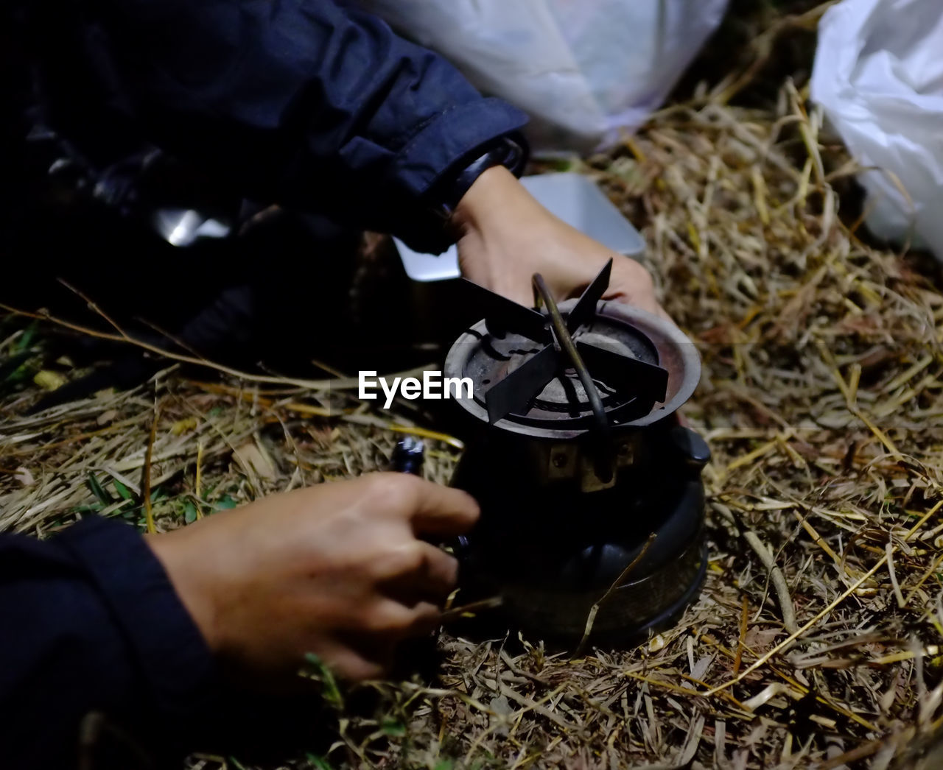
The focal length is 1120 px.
Prompt: The length of the kerosene stove at (580, 464) is what (centimeters)?
Response: 14.0

